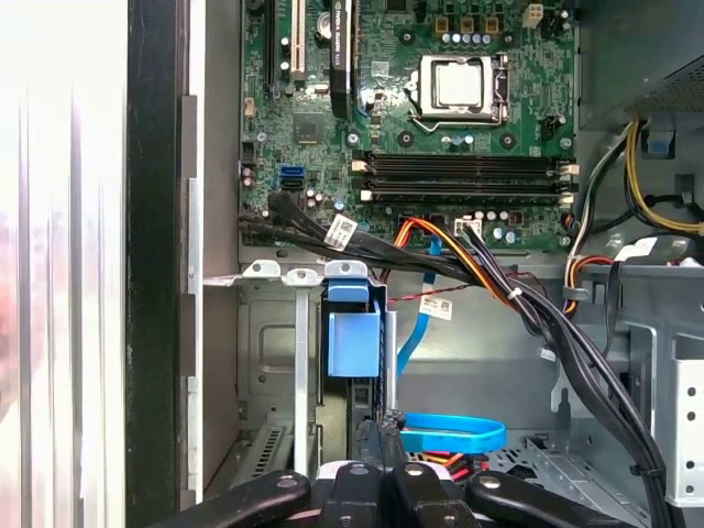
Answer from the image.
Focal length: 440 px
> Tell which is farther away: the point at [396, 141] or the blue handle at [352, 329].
The point at [396, 141] is the farther one.
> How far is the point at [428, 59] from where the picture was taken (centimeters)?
31.5 centimeters.
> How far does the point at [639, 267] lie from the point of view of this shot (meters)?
Approximately 0.240 meters.
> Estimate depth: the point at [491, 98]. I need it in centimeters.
31.5 centimeters or so.
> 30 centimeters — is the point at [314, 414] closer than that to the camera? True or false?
true
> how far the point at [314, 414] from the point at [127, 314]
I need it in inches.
The distance is about 3.3 inches.
